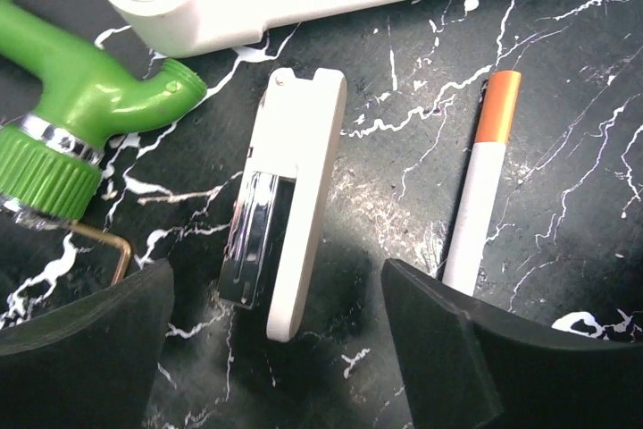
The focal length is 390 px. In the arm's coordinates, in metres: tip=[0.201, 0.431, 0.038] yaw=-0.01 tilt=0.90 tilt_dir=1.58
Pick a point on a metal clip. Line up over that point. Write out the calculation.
Metal clip: at (255, 228)
Going straight down, the gripper lands at: (278, 268)
Gap right in the image ≈ -0.008 m
Gap up in the image ≈ 0.016 m
Image right, in the arm's axes = (cos(yaw), sin(yaw)) = (cos(-0.01), sin(-0.01)) = (1.000, -0.010)
Image up, in the arm's axes = (-sin(yaw), cos(yaw)) = (0.010, 1.000)
Move = gap right × image right + gap up × image up = -0.008 × (1.000, -0.010) + 0.016 × (0.010, 1.000) = (-0.008, 0.016) m
New position = tip + move = (0.201, 0.431) + (-0.008, 0.016) = (0.193, 0.447) m
Length of the move = √((-0.008)² + 0.016²) = 0.018 m
Already lined up (within 0.02 m)? 0.018 < 0.02, so yes
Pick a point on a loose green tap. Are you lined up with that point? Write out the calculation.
Loose green tap: at (66, 117)
Going straight down, the gripper lands at: (278, 268)
Gap right in the image ≈ -0.077 m
Gap up in the image ≈ 0.056 m
Image right, in the arm's axes = (cos(yaw), sin(yaw)) = (cos(-0.01), sin(-0.01)) = (1.000, -0.010)
Image up, in the arm's axes = (-sin(yaw), cos(yaw)) = (0.010, 1.000)
Move = gap right × image right + gap up × image up = -0.077 × (1.000, -0.010) + 0.056 × (0.010, 1.000) = (-0.076, 0.057) m
New position = tip + move = (0.201, 0.431) + (-0.076, 0.057) = (0.125, 0.488) m
Length of the move = √((-0.076)² + 0.057²) = 0.095 m
Lined up (within 0.02 m)? 0.095 ≥ 0.02, so no
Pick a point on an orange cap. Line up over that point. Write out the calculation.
Orange cap: at (498, 107)
Going straight down, the gripper lands at: (278, 268)
Gap right in the image ≈ 0.091 m
Gap up in the image ≈ 0.065 m
Image right, in the arm's axes = (cos(yaw), sin(yaw)) = (cos(-0.01), sin(-0.01)) = (1.000, -0.010)
Image up, in the arm's axes = (-sin(yaw), cos(yaw)) = (0.010, 1.000)
Move = gap right × image right + gap up × image up = 0.091 × (1.000, -0.010) + 0.065 × (0.010, 1.000) = (0.092, 0.064) m
New position = tip + move = (0.201, 0.431) + (0.092, 0.064) = (0.293, 0.495) m
Length of the move = √(0.092² + 0.064²) = 0.112 m
Already lined up (within 0.02 m)? 0.112 ≥ 0.02, so no
